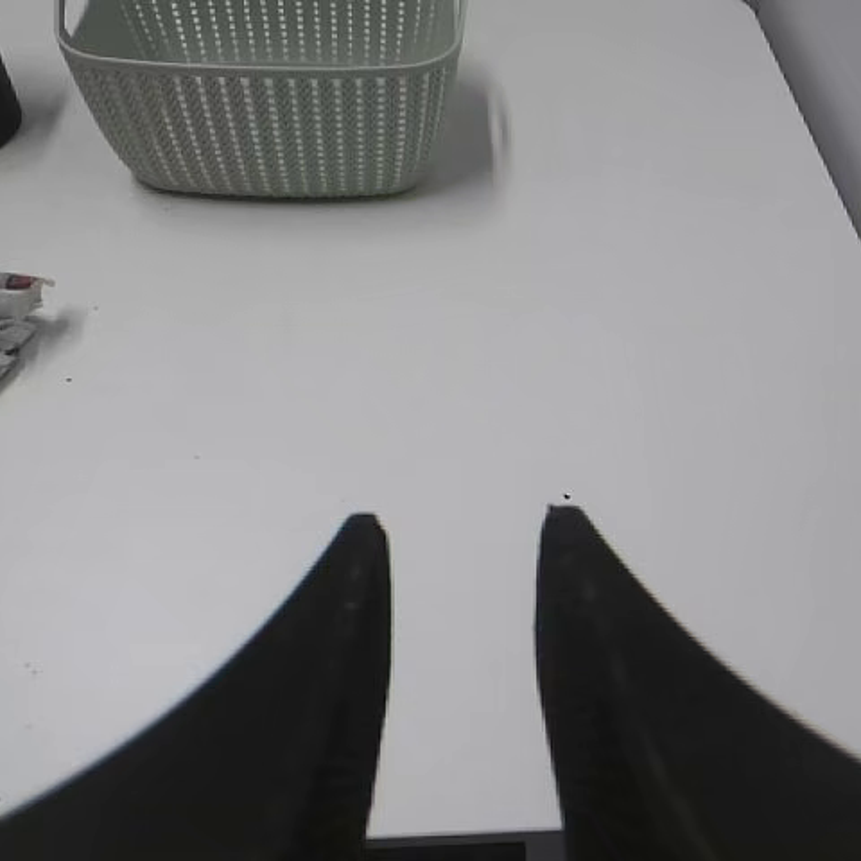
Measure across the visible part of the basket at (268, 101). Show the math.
True span ≈ 18.3 cm
Edge pixels: (85, 99), (445, 99)
Span in pixels = 445 − 85 = 360 px
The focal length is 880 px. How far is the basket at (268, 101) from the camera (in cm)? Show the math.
Distance from the camera = focal length × true span ÷ span in pixels = 880 × 18.3 ÷ 360 = 44.7 cm
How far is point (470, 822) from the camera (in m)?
0.31
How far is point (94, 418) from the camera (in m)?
0.40
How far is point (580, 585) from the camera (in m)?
0.10
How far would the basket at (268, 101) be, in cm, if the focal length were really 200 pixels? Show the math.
Distance from the camera = focal length × true span ÷ span in pixels = 200 × 18.3 ÷ 360 = 10.2 cm
